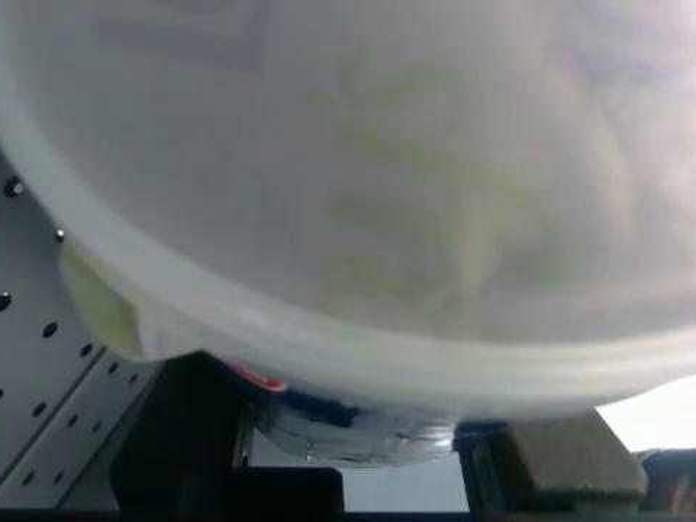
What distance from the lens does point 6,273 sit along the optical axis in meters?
0.116

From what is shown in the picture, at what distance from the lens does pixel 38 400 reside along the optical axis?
15.1cm

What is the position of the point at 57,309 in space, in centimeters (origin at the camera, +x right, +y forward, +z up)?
(-9.0, 14.0, -1.5)

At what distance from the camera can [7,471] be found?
153 mm

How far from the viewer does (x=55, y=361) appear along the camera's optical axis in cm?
15.0

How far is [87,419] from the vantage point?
184 mm

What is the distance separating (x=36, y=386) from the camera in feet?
0.482

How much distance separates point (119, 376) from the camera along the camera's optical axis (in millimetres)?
192

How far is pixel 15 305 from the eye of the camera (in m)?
0.123

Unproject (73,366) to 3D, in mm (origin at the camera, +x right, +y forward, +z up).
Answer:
(-97, 159, -37)

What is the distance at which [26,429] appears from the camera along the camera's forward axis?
0.152 m
